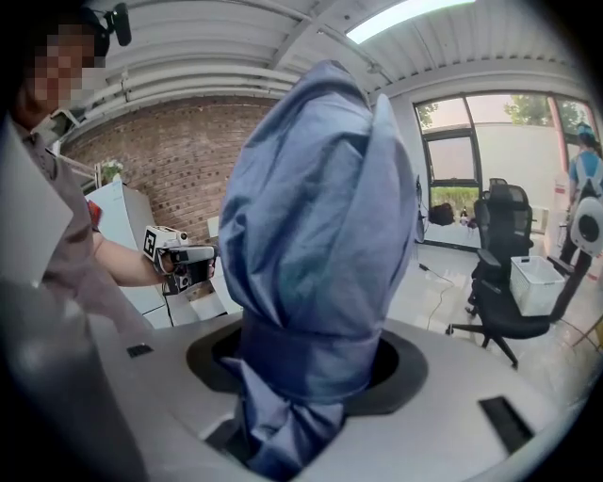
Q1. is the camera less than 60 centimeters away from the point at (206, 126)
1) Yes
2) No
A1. 2

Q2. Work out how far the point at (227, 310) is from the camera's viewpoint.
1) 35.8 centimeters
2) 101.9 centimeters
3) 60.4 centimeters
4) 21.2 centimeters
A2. 2

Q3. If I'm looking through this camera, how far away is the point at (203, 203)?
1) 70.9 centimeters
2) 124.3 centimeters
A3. 2

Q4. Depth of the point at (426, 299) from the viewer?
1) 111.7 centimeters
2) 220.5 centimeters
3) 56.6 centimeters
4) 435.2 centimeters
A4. 1

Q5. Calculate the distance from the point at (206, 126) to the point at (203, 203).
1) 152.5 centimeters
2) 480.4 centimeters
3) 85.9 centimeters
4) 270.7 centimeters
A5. 3

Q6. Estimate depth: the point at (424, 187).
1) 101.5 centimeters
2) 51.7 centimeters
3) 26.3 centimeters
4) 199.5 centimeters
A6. 4

